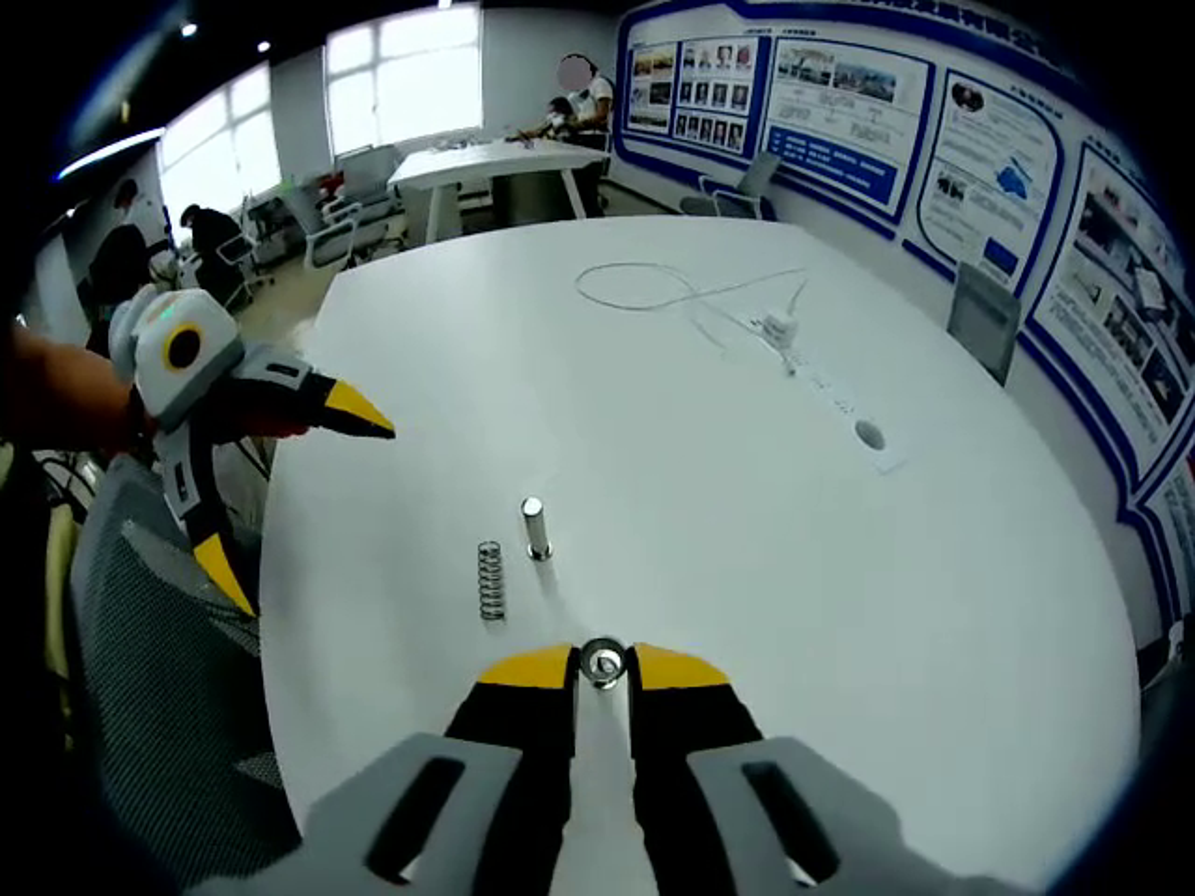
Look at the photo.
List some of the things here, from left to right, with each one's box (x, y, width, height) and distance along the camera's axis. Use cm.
- white desk: [261, 217, 876, 675], 27.9 cm
- gray office chair: [282, 187, 105, 84], 168.1 cm
- gray office chair: [329, 144, 72, 82], 204.8 cm
- white desk: [388, 140, 217, 105], 141.4 cm
- metal spring: [478, 541, 28, 81], 25.3 cm
- silver metal pin: [521, 497, 32, 65], 24.7 cm
- gray office chair: [680, 153, 100, 67], 193.1 cm
- white power strip: [754, 314, 152, 160], 34.7 cm
- white power plug: [758, 314, 39, 41], 41.8 cm

